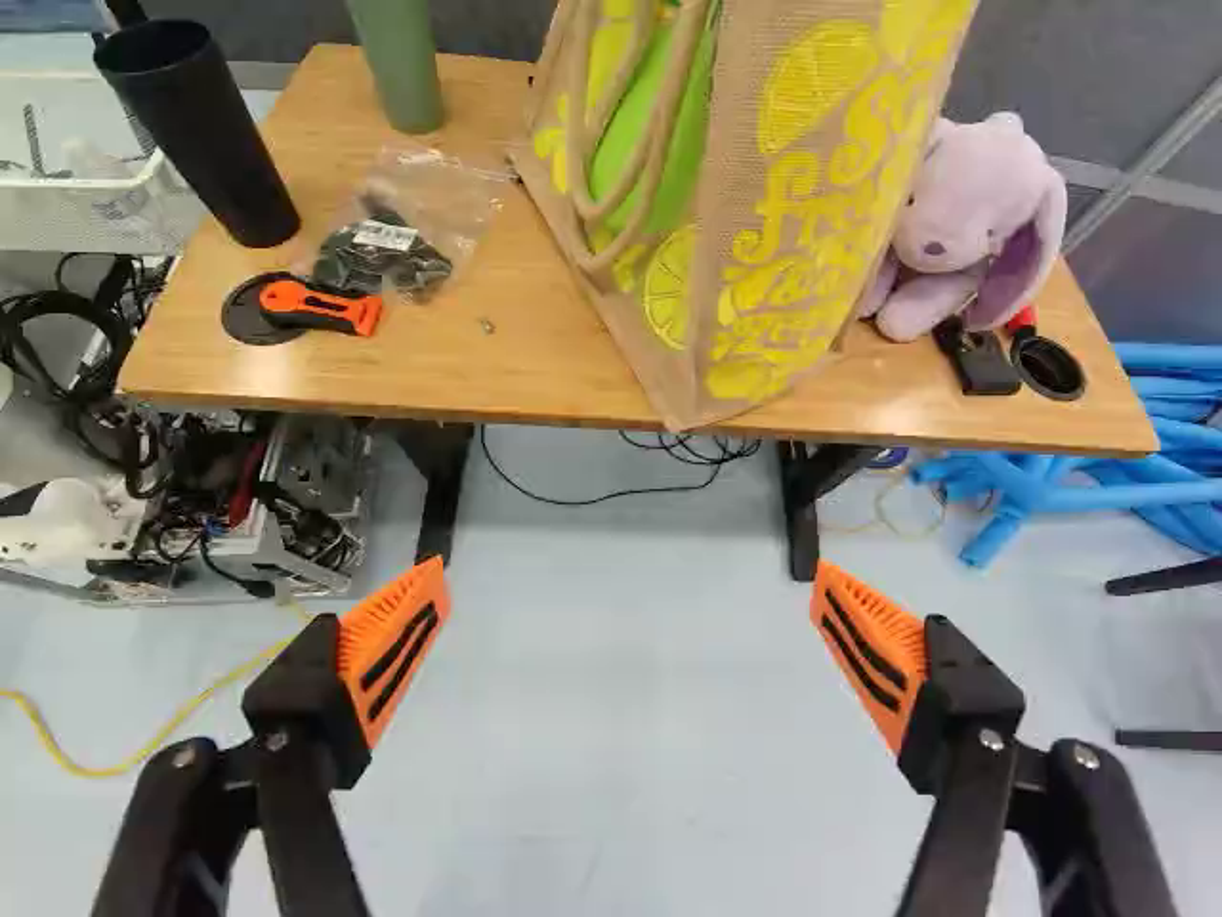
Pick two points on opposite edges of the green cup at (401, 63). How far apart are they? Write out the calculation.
Real size ~ 7.0 cm
Opposite edges: (371, 69), (433, 58)
Size in pixels = sqrt((433 - 371)**2 + (69 - 58)**2) = 63 px
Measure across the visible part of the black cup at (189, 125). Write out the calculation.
Real size ~ 8.1 cm
Opposite edges: (159, 147), (239, 92)
Size in pixels = sqrt((239 - 159)**2 + (147 - 92)**2) = 97 px
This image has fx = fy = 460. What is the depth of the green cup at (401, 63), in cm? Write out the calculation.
Depth = focal length * real size / size in pixels = 460 * 7.0 / 63 = 51.1 cm
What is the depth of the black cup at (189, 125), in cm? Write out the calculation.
Depth = focal length * real size / size in pixels = 460 * 8.1 / 97 = 38.4 cm
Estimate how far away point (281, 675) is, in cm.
11.1
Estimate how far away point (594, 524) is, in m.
1.112
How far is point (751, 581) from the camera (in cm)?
109.4
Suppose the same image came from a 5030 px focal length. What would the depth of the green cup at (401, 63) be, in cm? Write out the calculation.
Depth = focal length * real size / size in pixels = 5030 * 7.0 / 63 = 558.9 cm
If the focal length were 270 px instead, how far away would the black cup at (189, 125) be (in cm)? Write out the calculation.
Depth = focal length * real size / size in pixels = 270 * 8.1 / 97 = 22.5 cm
